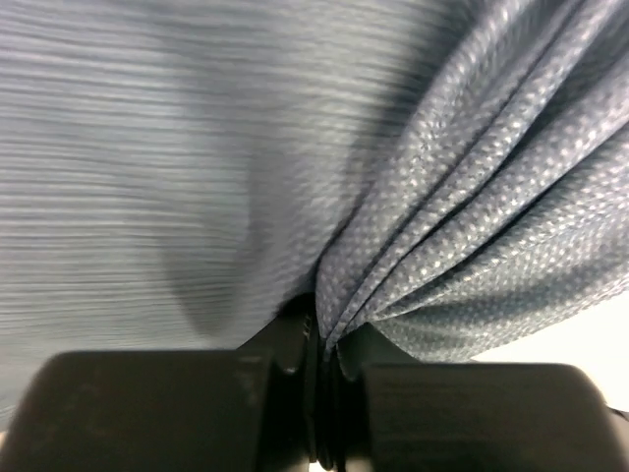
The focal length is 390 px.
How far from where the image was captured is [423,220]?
9.5 centimetres

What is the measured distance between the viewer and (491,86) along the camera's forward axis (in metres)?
0.087

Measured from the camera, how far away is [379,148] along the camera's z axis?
95 mm

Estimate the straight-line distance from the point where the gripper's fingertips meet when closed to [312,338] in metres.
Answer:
0.059

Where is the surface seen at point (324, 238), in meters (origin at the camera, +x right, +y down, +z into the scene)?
(0.001, 0.000, 0.103)

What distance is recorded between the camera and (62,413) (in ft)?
0.104

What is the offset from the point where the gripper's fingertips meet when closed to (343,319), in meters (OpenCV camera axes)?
(0.005, 0.002, -0.051)

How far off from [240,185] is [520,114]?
6.7 centimetres

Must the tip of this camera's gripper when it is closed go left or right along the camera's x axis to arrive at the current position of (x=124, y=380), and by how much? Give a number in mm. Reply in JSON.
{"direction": "left", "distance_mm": 18}

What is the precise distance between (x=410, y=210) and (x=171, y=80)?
0.062 m

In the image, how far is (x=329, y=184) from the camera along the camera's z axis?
97 mm

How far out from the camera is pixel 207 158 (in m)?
0.090

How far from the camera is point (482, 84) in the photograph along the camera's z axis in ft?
0.285

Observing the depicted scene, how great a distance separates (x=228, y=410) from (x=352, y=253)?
0.229 feet

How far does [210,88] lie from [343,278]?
0.055m

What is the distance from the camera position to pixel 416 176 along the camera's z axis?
3.66 inches

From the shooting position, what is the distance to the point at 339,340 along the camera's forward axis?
0.284ft

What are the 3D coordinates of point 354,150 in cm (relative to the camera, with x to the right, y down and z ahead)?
(0.9, -2.1, 9.4)

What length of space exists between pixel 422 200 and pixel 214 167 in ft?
0.167

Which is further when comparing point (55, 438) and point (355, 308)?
point (355, 308)

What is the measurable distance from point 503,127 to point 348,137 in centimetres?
3.5

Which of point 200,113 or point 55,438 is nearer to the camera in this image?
point 55,438

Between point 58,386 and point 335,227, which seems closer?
point 58,386

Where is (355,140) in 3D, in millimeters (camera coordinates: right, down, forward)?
(9, -23, 93)
